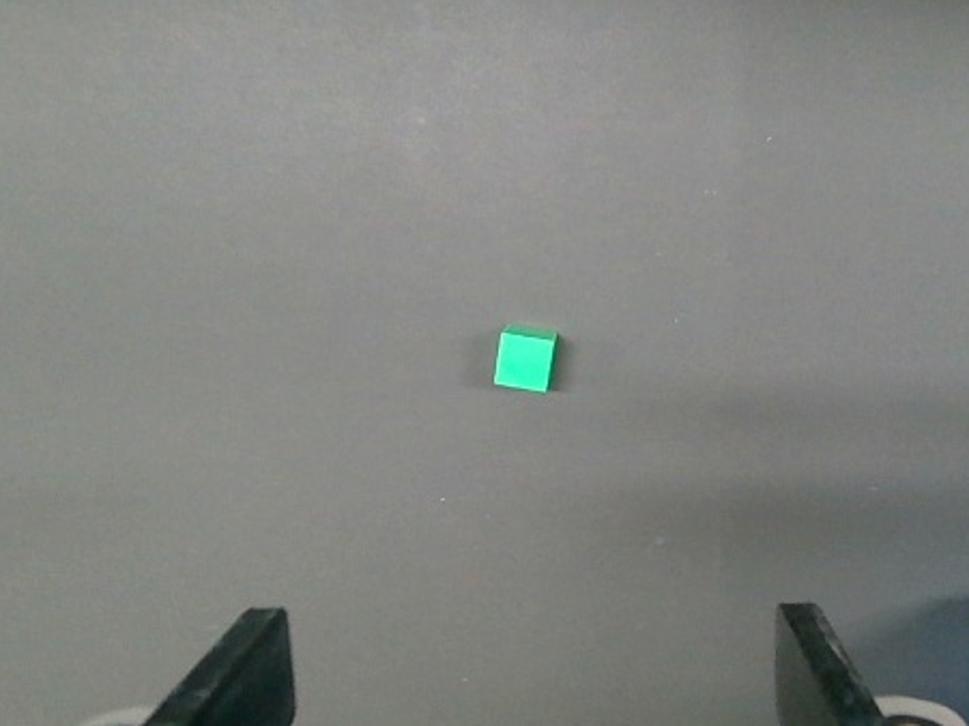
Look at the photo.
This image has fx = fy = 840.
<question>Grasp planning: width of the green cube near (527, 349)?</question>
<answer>approx. 1.3 inches</answer>
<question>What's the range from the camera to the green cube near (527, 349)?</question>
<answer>approx. 21.6 inches</answer>
